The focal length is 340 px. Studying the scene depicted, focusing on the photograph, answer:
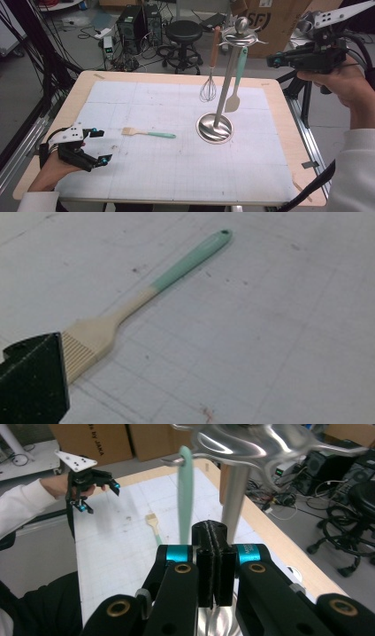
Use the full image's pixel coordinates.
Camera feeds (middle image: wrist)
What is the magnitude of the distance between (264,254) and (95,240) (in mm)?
150

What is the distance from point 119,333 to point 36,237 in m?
0.142

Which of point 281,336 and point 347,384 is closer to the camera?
point 347,384

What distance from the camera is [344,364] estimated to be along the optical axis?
21.6 cm

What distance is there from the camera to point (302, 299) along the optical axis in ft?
0.849

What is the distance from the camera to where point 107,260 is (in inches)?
11.14

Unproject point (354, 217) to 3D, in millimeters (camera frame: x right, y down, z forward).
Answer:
(175, -105, 351)

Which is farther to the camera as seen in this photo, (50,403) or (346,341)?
(346,341)

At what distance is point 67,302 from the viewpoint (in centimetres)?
24.7

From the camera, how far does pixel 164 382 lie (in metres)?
0.202

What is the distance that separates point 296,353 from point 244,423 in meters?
0.065

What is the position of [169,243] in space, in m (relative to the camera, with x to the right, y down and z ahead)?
(-0.016, -0.066, 0.303)

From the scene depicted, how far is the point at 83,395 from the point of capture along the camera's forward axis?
0.637ft

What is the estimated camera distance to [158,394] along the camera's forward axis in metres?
0.197

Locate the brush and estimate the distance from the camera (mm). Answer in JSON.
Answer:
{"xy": [137, 307], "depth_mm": 244}

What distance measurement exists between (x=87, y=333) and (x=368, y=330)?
0.195 meters

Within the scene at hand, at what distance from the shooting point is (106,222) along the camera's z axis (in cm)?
32.4

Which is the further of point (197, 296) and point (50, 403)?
point (197, 296)
